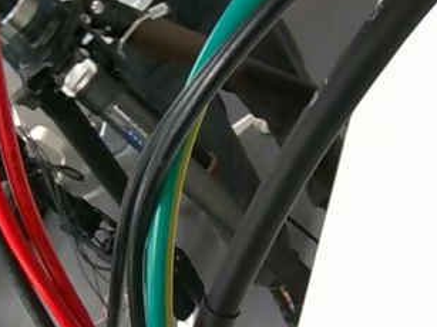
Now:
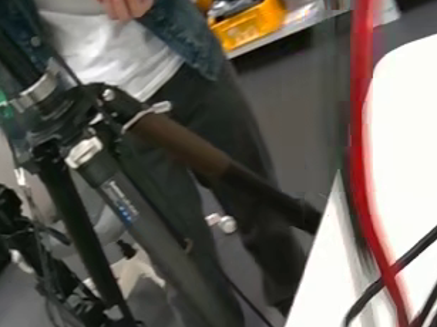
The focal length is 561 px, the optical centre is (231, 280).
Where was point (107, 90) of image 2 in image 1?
[95, 2]
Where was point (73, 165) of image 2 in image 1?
[70, 94]
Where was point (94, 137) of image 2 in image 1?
[87, 58]
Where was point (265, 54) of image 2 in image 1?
out of view
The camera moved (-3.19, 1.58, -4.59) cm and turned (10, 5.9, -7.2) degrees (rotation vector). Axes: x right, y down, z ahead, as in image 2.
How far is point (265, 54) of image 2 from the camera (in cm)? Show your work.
Match in image 1: out of view, so can't triangulate
Estimated depth ≈ 318.4 cm
